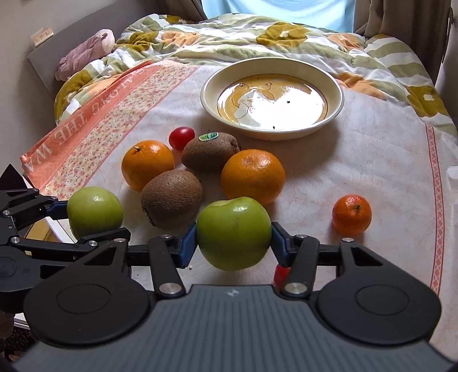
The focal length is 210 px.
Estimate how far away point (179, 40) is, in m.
0.963
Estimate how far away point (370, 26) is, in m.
0.749
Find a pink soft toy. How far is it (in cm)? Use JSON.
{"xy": [99, 45], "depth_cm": 84.1}
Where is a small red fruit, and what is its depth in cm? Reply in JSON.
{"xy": [179, 138], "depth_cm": 25.5}
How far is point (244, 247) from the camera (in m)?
0.113
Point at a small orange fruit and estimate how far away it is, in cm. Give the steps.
Position in the image: (252, 173)
Opposite edges: (222, 170), (284, 181)
Apparent span = √((284 - 222)² + (181 - 170)²) = 63 px
Real span ≈ 5.8 cm
Depth = focal length × real span / apparent span = 210 × 5.8 / 63 = 19.3 cm
